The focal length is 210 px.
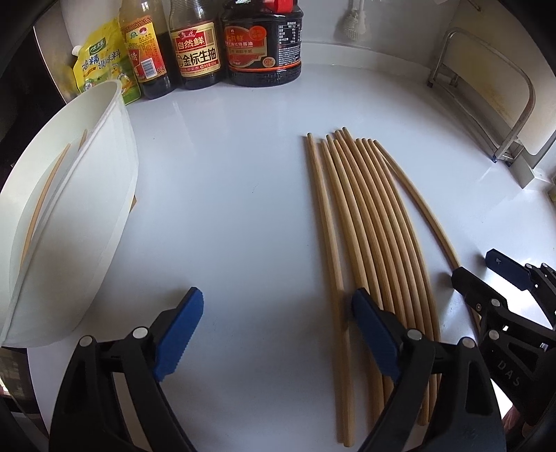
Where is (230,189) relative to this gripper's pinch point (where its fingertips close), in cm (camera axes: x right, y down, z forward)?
(-3.5, -6.7, 2.0)

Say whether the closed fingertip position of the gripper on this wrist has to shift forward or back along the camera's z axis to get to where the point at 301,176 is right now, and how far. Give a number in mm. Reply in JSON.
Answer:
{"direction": "forward", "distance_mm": 25}

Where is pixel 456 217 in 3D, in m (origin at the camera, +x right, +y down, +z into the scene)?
(0.159, -0.014, 0.140)

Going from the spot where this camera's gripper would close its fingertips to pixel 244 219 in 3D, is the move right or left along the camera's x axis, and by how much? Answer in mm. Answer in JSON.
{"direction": "left", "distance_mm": 22}

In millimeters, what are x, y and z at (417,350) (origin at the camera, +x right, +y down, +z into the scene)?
(52, 44, 57)

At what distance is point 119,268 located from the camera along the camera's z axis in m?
0.125

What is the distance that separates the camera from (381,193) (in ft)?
0.473

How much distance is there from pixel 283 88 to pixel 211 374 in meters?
0.290

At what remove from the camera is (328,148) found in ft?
0.546

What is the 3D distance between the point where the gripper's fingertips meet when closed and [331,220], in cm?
5.6

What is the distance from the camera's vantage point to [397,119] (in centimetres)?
19.7

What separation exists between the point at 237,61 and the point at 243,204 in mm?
194

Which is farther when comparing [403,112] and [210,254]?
[403,112]

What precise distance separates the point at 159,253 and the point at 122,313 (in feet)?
0.173

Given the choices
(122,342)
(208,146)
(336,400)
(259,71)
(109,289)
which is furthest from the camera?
(259,71)

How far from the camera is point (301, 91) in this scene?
0.703 feet

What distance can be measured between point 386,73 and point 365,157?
0.279m

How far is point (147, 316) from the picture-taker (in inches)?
4.38

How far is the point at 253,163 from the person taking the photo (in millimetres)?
161

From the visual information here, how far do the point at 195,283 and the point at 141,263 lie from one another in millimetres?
47

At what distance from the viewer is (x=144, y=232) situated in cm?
13.7

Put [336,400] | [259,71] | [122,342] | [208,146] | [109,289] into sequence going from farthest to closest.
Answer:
[259,71]
[208,146]
[109,289]
[336,400]
[122,342]

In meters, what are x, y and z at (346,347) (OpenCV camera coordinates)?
(0.039, 0.065, 0.104)

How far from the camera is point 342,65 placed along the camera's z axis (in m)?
0.266

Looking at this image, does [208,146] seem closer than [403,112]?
Yes

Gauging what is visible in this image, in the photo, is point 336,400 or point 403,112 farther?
point 403,112

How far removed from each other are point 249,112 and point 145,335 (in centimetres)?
21.2
